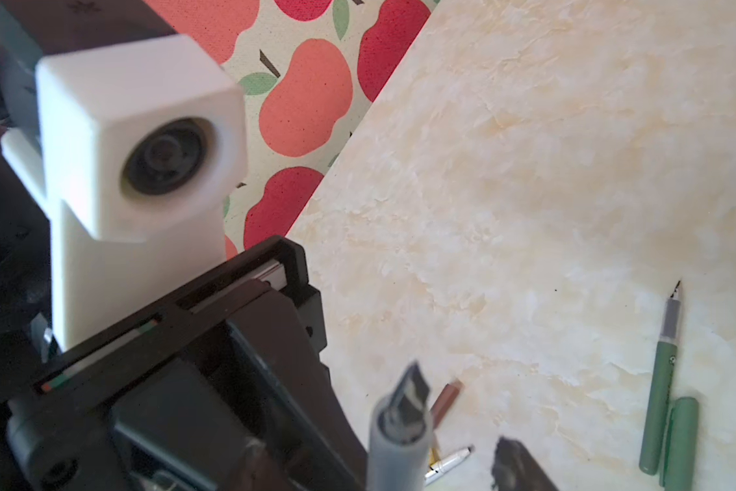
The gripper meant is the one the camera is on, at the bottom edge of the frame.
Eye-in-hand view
How far am I from the dark green pen cap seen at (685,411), measured at the fingertips (inches)? Digits only. 11
